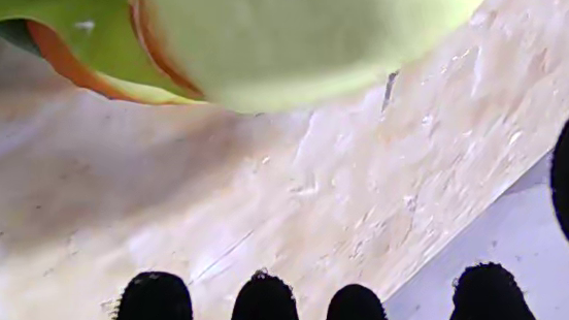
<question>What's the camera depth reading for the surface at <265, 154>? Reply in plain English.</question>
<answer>The camera depth at the surface at <265, 154> is 10.0in.</answer>
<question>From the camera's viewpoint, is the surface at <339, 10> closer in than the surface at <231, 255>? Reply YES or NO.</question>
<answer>YES</answer>
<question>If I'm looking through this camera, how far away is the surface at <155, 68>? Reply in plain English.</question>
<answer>The estimated depth of the surface at <155, 68> from the camera is 4.8in.</answer>
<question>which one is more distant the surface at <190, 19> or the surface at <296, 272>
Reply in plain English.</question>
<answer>Checking the surface at <190, 19> against the surface at <296, 272>, the farther from the camera turns out to be the surface at <296, 272>.</answer>
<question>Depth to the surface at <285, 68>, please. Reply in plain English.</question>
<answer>The camera depth at the surface at <285, 68> is 4.7in.</answer>
